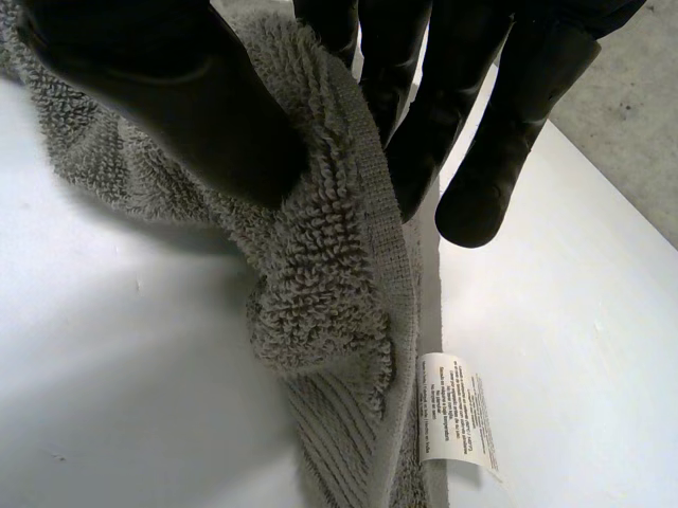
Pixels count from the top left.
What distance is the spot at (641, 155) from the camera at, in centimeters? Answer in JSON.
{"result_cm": 56.1}
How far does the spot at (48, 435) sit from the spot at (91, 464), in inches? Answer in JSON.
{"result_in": 0.6}
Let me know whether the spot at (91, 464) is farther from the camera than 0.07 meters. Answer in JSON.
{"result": true}
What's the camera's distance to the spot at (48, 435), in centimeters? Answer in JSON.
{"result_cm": 12.0}
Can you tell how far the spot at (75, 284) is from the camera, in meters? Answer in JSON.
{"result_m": 0.141}
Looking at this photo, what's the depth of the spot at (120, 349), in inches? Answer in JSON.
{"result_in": 5.4}
